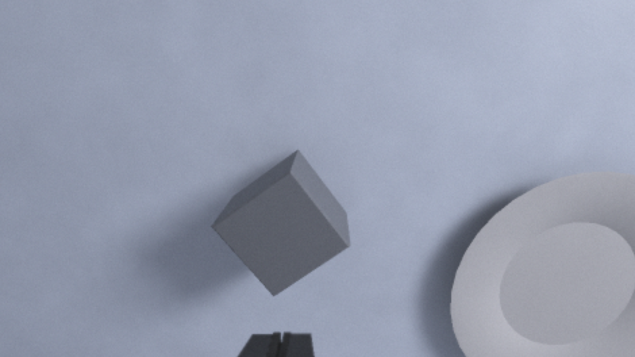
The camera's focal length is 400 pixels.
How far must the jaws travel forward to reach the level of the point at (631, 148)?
Approximately 138 millimeters.

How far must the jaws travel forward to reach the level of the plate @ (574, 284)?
Approximately 141 millimeters.

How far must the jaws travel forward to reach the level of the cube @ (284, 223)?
Approximately 87 millimeters.

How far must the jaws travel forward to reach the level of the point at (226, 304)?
Approximately 142 millimeters.

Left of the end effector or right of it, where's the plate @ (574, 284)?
Right.

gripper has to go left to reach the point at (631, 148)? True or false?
False.

